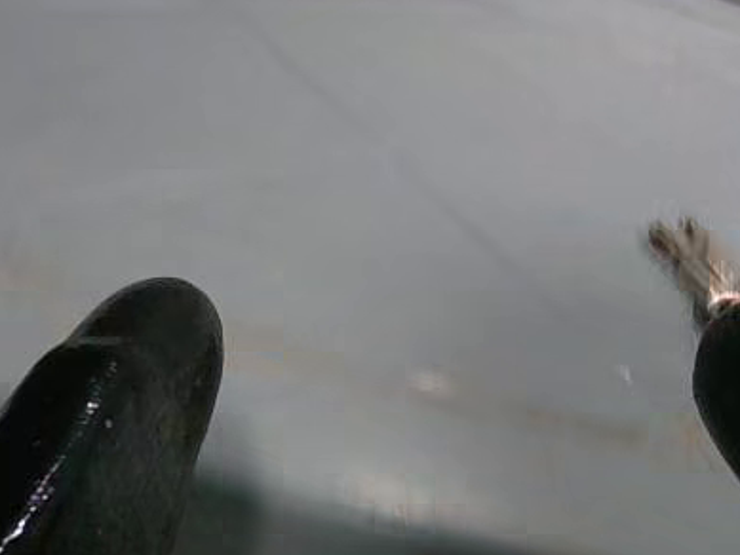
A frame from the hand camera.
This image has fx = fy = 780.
depth of the small keys at 691,257 (m) = 0.21
the spot at pixel 425,373 camera depth (m) = 0.14
estimated 3D distance, the small keys at 691,257 to the spot at pixel 366,76 (m) = 0.13
measured depth of the spot at pixel 204,16 (m) = 0.27
sensor-to-spot at pixel 366,76 distance (m) = 0.27
